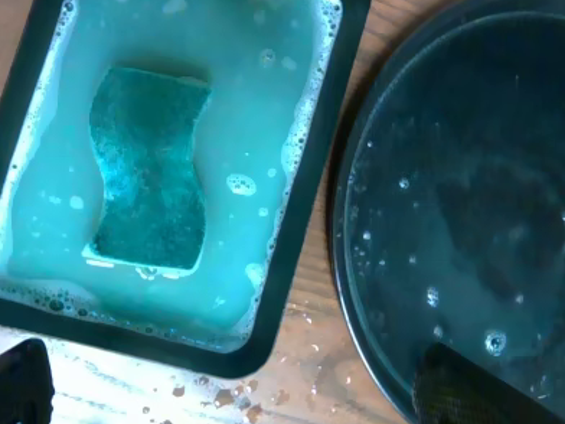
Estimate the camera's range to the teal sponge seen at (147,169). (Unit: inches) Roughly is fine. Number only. 11
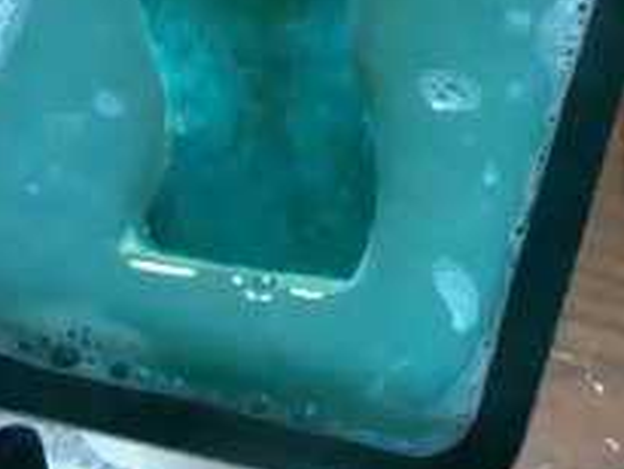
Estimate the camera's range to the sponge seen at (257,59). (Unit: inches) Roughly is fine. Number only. 12
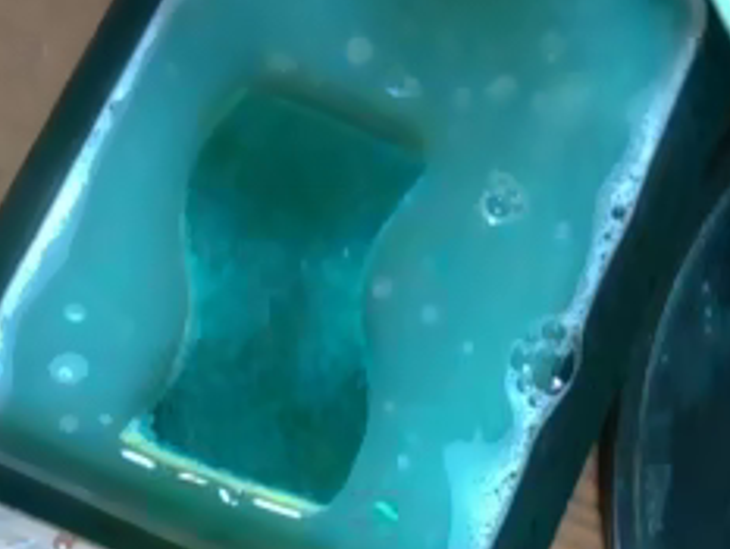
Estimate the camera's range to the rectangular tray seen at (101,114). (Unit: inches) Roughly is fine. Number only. 13
